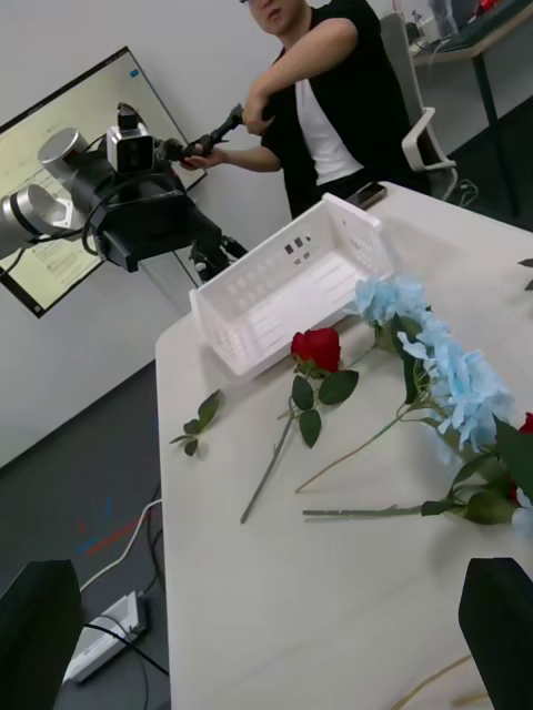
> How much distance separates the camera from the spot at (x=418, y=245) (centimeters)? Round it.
82 cm.
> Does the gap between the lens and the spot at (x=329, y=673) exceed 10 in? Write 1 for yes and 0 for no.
1
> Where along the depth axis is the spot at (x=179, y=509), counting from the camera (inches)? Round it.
27 in.
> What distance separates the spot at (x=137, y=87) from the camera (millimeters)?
1965 mm.
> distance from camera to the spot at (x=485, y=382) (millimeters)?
411 mm.
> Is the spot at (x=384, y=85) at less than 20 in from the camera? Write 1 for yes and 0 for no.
0
